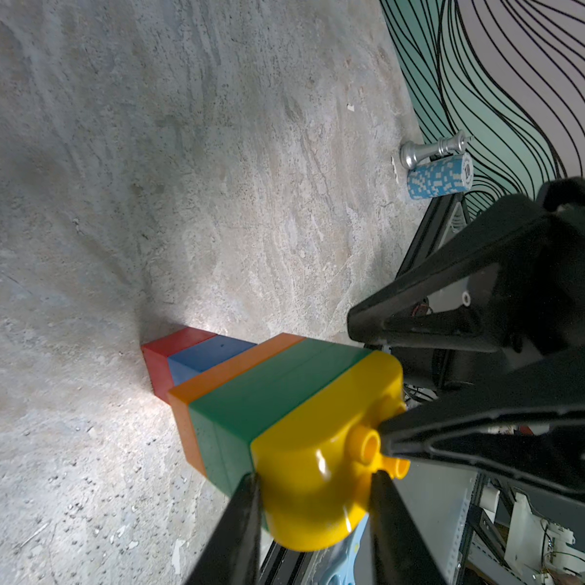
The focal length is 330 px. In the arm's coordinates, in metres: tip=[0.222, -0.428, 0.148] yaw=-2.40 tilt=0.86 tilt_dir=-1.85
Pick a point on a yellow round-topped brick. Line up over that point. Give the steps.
Yellow round-topped brick: at (318, 458)
Going straight down, the gripper lands at: (314, 484)
Error right in the image ≈ -0.004 m
Error up in the image ≈ 0.012 m
Image right, in the arm's axes = (cos(yaw), sin(yaw)) = (cos(-2.40), sin(-2.40)) = (-0.737, -0.675)
Image up, in the arm's axes = (-sin(yaw), cos(yaw)) = (0.675, -0.737)
Move = error right * image right + error up * image up = -0.004 * (-0.737, -0.675) + 0.012 * (0.675, -0.737) = (0.011, -0.006) m
New position = tip + move = (0.222, -0.428) + (0.011, -0.006) = (0.233, -0.434) m
Distance to move = sqrt(0.011^2 + (-0.006)^2) = 0.013 m
Lined up before moving (within 0.02 m)? 0.013 < 0.02, so yes
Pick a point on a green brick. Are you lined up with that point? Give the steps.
Green brick: at (230, 415)
Going straight down, the gripper lands at: (314, 484)
Error right in the image ≈ -0.011 m
Error up in the image ≈ 0.015 m
Image right, in the arm's axes = (cos(yaw), sin(yaw)) = (cos(-2.40), sin(-2.40)) = (-0.737, -0.675)
Image up, in the arm's axes = (-sin(yaw), cos(yaw)) = (0.675, -0.737)
Move = error right * image right + error up * image up = -0.011 * (-0.737, -0.675) + 0.015 * (0.675, -0.737) = (0.018, -0.004) m
New position = tip + move = (0.222, -0.428) + (0.018, -0.004) = (0.240, -0.432) m
Distance to move = sqrt(0.018^2 + (-0.004)^2) = 0.018 m
Lined up (within 0.02 m)? 0.018 < 0.02, so yes
